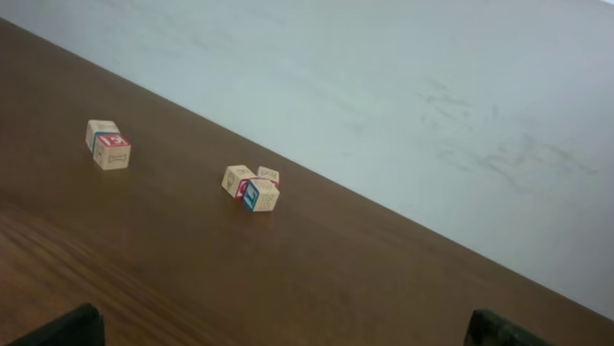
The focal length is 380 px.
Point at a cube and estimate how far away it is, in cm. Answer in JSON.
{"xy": [113, 152], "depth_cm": 42.9}
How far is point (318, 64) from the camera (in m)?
0.592
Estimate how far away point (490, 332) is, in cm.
8.5
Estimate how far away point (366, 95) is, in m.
0.586
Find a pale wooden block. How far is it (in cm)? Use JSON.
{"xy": [261, 190], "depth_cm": 45.9}
